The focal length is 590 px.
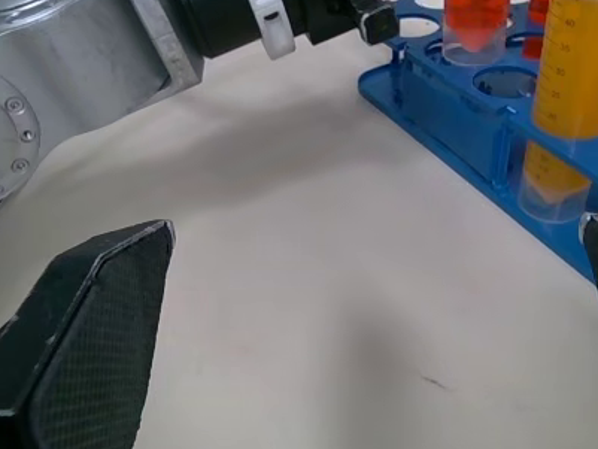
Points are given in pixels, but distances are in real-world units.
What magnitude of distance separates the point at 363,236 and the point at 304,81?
0.136 m

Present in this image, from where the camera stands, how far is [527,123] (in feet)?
0.736

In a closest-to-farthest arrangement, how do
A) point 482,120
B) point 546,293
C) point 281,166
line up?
point 546,293
point 482,120
point 281,166

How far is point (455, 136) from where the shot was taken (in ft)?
0.867

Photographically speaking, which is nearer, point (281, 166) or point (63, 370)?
point (63, 370)

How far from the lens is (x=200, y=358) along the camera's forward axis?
200mm

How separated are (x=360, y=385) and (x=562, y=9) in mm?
138

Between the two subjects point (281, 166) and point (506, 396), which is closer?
point (506, 396)

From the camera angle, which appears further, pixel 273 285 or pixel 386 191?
pixel 386 191

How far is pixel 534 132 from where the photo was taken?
8.68 inches

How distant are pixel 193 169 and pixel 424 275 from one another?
0.412 ft

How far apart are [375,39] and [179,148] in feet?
0.468

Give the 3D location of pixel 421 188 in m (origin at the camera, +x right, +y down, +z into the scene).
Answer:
(0.054, -0.016, 0.261)

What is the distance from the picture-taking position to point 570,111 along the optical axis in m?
0.209

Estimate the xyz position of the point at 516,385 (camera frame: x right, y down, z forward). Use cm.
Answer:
(6.7, 4.9, 18.0)

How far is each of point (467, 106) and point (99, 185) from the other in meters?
0.172

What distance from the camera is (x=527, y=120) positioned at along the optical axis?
22.6 centimetres

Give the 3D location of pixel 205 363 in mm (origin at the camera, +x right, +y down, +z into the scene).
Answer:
(-31, 46, 199)

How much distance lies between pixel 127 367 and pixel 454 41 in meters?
0.223

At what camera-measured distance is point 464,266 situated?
0.222m

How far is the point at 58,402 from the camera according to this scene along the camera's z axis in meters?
0.062

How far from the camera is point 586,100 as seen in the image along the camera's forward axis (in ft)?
0.670

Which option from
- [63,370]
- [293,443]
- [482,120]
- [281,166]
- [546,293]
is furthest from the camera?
[281,166]
